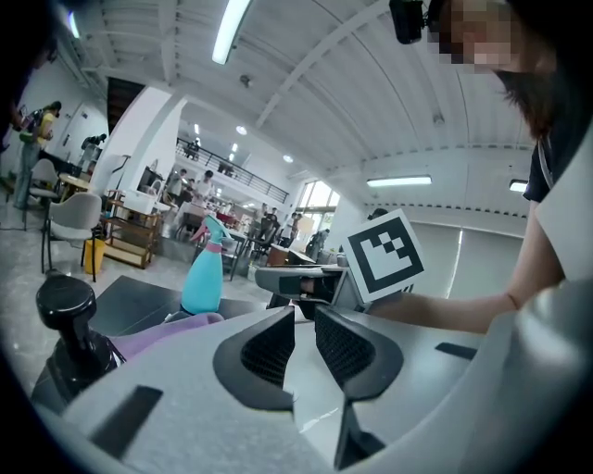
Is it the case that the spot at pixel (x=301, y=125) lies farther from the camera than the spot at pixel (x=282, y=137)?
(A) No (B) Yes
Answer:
A
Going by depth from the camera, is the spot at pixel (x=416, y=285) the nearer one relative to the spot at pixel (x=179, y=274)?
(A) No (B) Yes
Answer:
A
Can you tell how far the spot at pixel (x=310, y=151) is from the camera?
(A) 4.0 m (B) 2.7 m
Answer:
B
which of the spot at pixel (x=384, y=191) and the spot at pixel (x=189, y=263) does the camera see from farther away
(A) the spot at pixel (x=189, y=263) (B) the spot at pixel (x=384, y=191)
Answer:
B
